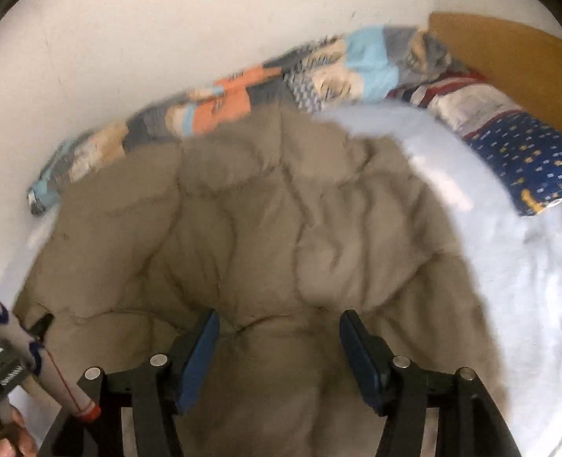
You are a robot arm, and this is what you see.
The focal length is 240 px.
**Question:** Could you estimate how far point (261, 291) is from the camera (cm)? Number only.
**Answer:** 12.2

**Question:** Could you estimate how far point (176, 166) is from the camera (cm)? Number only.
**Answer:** 19.9

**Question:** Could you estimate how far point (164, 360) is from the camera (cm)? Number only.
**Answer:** 6.6

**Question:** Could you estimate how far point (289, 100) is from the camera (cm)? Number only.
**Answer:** 56.7

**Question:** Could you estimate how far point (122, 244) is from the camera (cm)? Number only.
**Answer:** 15.1

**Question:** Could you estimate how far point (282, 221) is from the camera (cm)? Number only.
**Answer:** 13.9

